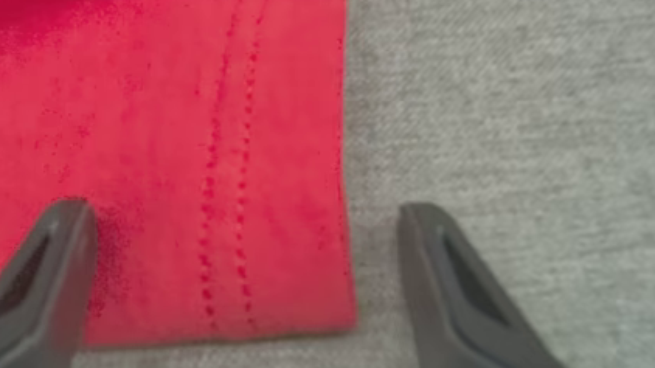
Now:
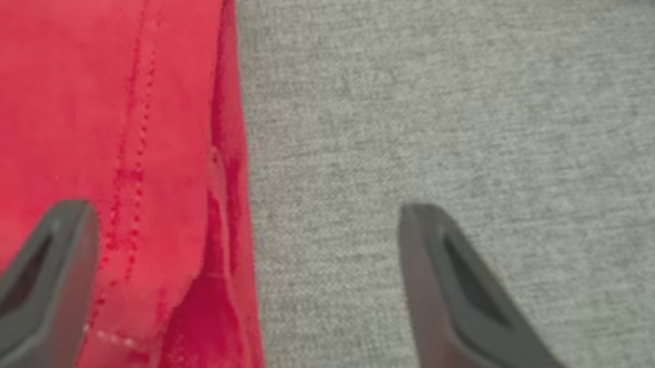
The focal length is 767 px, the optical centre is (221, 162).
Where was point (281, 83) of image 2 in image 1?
[560, 121]
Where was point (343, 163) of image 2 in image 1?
out of view
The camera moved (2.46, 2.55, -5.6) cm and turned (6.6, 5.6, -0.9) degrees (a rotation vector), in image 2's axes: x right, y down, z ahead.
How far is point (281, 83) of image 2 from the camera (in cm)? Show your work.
In image 1: (560, 121)
Lens distortion: small
Without the rotation = (560, 121) rotated by (-6.6, -5.6, 0.9) degrees = (474, 214)
Disparity in x = 474 − 281 = 193 px
Pixels from centre = 474 − 221 = 253 px
Depth = (focal length × move right − pixels from centre × move ahead) ÷ disparity = (767 × 2.46 − 253 × (-5.6)) ÷ 193 = (1886.82 − (-1416.8)) ÷ 193 = 3303.62 ÷ 193 = 17.1 cm
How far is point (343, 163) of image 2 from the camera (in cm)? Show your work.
In image 1: out of view, so can't triangulate
Depth ≈ 15.8 cm
